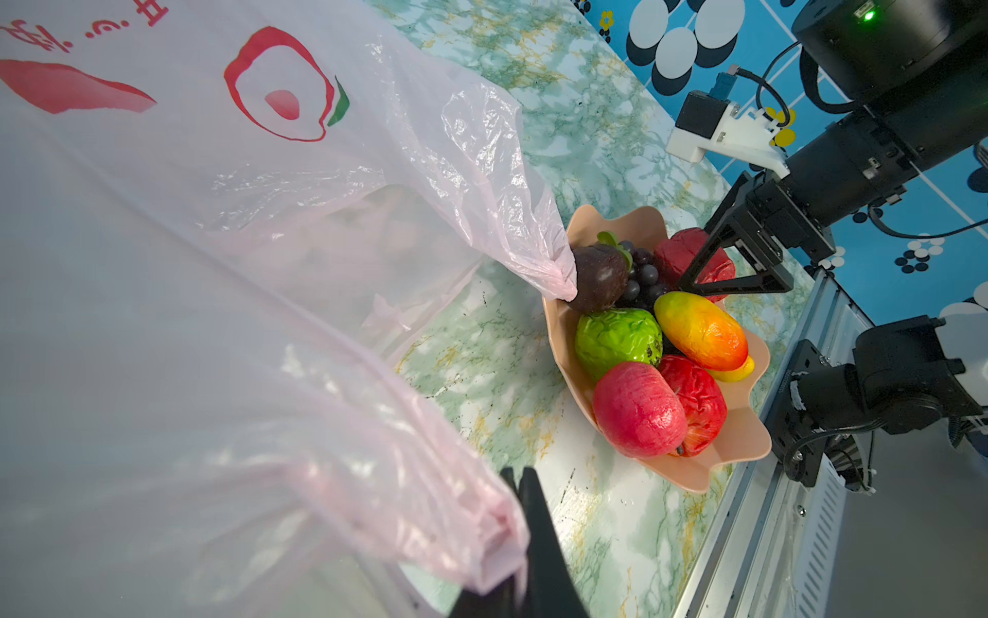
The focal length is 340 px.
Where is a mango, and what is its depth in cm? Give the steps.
Position in the image: (698, 325)
Endpoints: (684, 353), (719, 307)
Span in pixels = sqrt((719 - 684)**2 + (353 - 307)**2) = 58 px
True span ~ 4.5 cm
Distance = focal length * true span / span in pixels = 340 * 4.5 / 58 = 26.4 cm
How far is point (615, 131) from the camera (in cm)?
54.9
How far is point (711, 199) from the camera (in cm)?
57.9
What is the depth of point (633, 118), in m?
0.590
